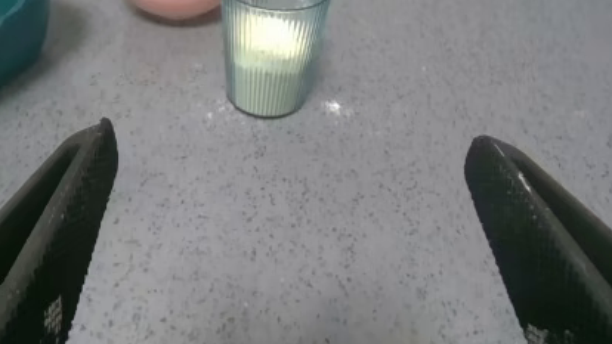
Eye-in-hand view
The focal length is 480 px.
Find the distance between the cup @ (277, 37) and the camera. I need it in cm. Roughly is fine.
35 cm
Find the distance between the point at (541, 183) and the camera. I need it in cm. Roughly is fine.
10 cm
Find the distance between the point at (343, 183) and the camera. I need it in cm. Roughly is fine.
38 cm
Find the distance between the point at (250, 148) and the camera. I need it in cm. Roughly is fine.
39 cm
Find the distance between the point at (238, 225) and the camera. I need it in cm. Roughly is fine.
34 cm
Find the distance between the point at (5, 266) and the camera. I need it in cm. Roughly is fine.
8 cm
